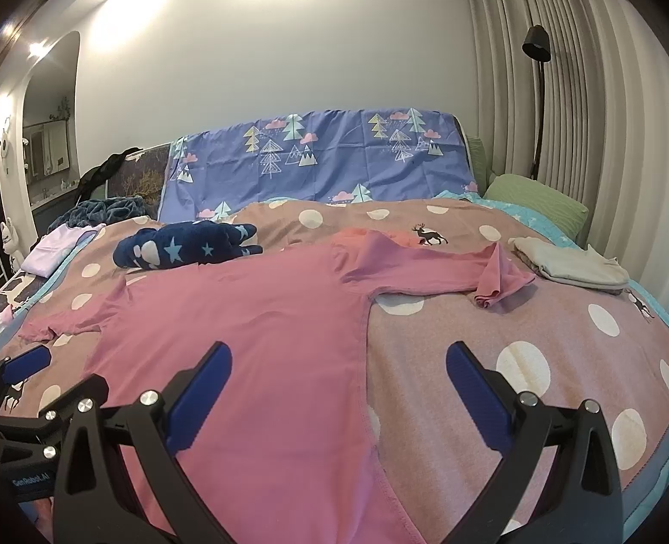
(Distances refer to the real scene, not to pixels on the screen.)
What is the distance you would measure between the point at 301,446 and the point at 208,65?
164.7cm

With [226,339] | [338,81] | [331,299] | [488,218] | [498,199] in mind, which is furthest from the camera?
[338,81]

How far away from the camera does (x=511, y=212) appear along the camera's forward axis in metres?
0.73

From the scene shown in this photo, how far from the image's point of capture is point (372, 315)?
30.5cm

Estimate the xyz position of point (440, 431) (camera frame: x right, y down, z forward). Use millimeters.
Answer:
(86, 131, 174)

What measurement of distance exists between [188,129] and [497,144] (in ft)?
5.70

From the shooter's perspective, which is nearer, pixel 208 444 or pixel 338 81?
pixel 208 444

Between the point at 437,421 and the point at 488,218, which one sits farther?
the point at 488,218

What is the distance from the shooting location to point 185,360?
0.26m

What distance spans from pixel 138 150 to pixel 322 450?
1592mm

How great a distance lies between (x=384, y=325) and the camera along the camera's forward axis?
11.41 inches

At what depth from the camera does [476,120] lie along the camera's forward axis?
126.1 centimetres

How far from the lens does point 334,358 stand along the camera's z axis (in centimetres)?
25.5

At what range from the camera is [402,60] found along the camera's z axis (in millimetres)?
1078

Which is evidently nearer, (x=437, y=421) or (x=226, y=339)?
(x=437, y=421)

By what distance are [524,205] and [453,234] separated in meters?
0.51

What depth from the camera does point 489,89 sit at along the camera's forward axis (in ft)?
3.51

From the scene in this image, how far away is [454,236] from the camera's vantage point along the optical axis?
641 millimetres

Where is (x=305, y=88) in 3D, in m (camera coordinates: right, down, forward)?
(-0.152, -0.950, 1.120)

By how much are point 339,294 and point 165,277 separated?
0.35 meters

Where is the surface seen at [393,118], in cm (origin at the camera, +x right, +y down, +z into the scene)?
(28.1, -73.5, 108.6)

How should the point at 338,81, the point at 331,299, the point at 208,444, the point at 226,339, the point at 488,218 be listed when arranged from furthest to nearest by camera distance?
1. the point at 338,81
2. the point at 488,218
3. the point at 331,299
4. the point at 226,339
5. the point at 208,444

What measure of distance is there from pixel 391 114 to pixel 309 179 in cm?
52.4
